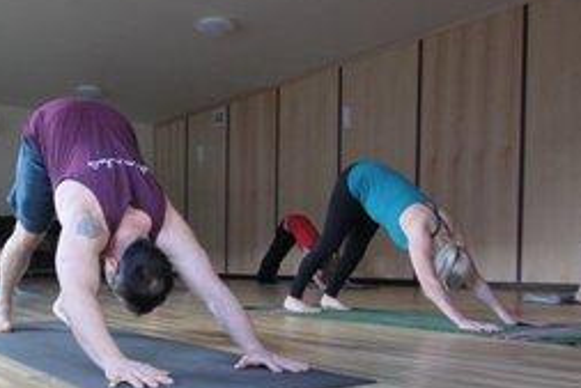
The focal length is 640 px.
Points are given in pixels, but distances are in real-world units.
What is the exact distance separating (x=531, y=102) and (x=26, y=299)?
4.71 meters

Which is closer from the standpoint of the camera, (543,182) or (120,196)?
(120,196)

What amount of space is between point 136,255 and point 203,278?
0.77 ft

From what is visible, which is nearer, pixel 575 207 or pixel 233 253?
pixel 575 207

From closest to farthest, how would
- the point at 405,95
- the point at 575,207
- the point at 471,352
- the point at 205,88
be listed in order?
the point at 471,352
the point at 575,207
the point at 405,95
the point at 205,88

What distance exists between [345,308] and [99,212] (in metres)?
2.43

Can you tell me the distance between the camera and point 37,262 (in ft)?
28.0

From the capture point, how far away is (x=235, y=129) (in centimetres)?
930

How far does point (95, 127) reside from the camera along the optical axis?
79.0 inches

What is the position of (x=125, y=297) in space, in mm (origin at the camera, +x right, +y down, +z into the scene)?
(-425, 264, 1579)

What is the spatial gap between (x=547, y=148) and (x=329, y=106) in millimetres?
2602

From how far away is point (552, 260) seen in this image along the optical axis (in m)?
6.15

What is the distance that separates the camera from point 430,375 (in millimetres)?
1739

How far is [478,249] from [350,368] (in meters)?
5.11

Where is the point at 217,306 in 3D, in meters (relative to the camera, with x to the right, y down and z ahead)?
(-0.20, 0.31, 1.72)

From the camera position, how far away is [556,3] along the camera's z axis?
249 inches

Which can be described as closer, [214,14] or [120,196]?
[120,196]

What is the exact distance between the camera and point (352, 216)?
3.51 metres

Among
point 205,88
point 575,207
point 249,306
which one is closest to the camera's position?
point 249,306

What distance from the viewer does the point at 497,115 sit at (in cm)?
662

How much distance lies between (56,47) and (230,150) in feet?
10.4

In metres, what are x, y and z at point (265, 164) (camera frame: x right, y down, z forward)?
(-0.39, -0.38, 8.84)

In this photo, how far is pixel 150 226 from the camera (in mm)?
1743
